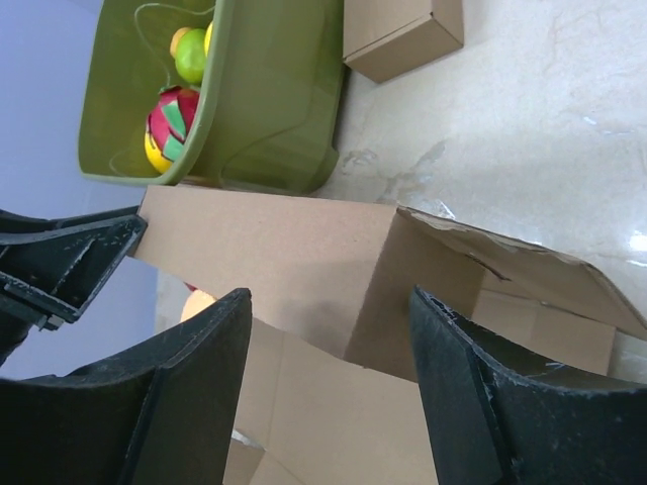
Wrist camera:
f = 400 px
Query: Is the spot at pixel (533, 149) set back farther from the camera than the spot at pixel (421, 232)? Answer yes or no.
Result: yes
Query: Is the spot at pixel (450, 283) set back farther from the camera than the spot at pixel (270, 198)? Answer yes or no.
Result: no
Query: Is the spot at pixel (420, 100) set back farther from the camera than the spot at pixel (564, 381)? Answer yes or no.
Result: yes
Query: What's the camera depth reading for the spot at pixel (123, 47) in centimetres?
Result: 57.2 cm
